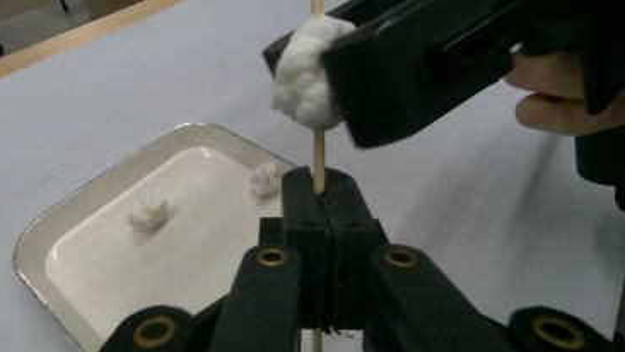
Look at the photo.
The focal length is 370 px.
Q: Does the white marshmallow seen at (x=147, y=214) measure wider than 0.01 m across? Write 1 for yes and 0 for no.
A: 1
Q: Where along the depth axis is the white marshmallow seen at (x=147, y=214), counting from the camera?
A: 217 mm
